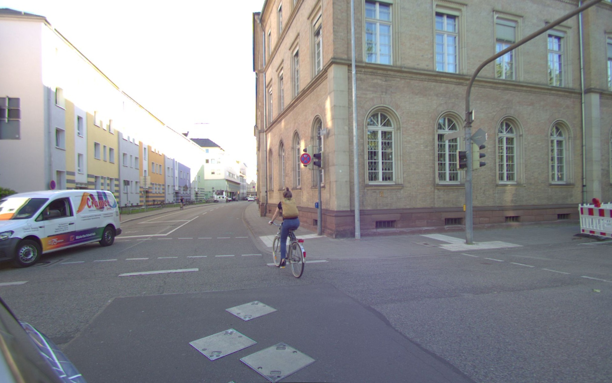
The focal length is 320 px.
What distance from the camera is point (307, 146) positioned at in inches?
546

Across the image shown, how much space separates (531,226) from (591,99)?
6512mm

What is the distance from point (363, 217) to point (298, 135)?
642 cm

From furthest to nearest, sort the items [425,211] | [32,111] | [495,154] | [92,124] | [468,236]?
[92,124] → [32,111] → [495,154] → [425,211] → [468,236]

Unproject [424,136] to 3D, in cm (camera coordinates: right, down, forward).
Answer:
(463, -197, 1196)

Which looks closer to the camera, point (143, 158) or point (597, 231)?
point (597, 231)

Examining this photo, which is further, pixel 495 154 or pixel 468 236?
pixel 495 154

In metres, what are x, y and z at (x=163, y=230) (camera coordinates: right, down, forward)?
(-6.38, 1.83, 14.79)

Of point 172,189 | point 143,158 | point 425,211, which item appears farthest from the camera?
point 172,189

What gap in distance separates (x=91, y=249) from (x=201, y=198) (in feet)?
217

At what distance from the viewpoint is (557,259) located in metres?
7.18

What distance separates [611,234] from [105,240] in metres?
16.2

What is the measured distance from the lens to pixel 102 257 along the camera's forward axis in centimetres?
800

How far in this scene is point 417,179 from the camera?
11863 mm

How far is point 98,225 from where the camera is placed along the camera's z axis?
9.73m

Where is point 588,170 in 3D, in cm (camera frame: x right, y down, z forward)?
(1303, -86, 1442)

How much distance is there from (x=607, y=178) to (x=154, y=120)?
1821 inches

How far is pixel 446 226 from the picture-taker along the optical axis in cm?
1202

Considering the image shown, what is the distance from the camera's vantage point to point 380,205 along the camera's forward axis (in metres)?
11.3

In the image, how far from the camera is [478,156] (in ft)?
32.6

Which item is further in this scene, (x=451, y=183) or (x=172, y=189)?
(x=172, y=189)

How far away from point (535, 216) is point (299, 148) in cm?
1085

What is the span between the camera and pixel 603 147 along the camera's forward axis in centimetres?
1442
